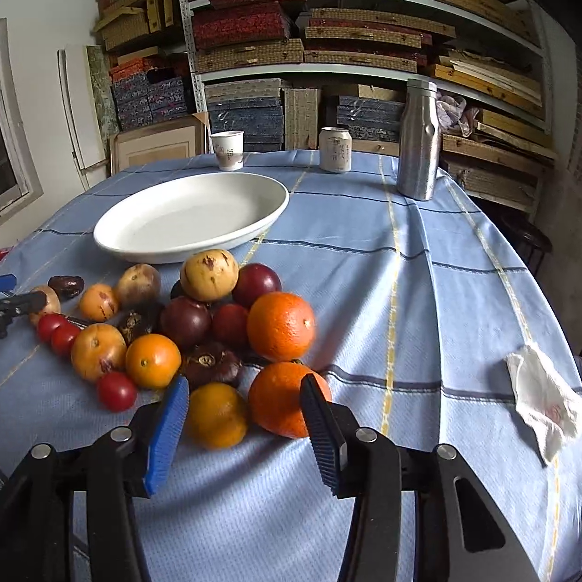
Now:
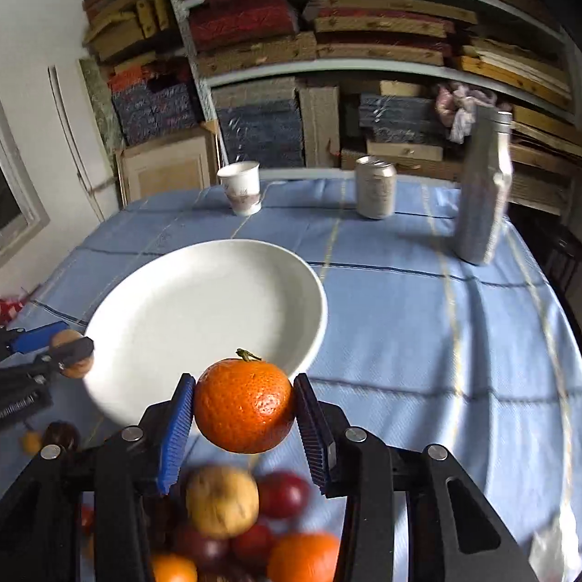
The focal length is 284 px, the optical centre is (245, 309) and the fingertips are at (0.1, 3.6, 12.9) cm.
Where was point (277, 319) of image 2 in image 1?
[249, 218]
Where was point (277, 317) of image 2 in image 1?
[250, 217]
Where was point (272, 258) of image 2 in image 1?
[250, 182]
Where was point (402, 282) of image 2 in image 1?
[351, 201]
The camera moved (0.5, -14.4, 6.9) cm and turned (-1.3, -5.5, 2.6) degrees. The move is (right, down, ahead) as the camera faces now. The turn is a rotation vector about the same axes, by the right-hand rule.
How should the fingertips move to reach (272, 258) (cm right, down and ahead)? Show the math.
In image 1: (250, 182)
Lens distortion: too large to triangulate
Estimated depth ≈ 32.3 cm
Right of the camera = (x - centre x) · depth / focal length = (272 - 245) · 32.3 / 284 = 3.1 cm
Down from the camera = (y - centre y) · depth / focal length = (258 - 309) · 32.3 / 284 = -5.8 cm
From the fingertips = (right, down, depth) - fingertips = (3.1, -5.8, 32.3) - (0.1, 3.6, 12.9) = (3.0, -9.4, 19.4) cm
Between the fingers? no
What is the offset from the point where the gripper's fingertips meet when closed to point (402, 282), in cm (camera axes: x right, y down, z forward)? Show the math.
In image 1: (351, 201)
Lens distortion: too large to triangulate
Estimated depth ≈ 28.9 cm
Right of the camera ≈ 18.0 cm
Down from the camera ≈ -3.1 cm
From the fingertips = (right, down, depth) - fingertips = (18.0, -3.1, 28.9) - (0.1, 3.6, 12.9) = (17.9, -6.7, 16.0) cm
Between the fingers? no
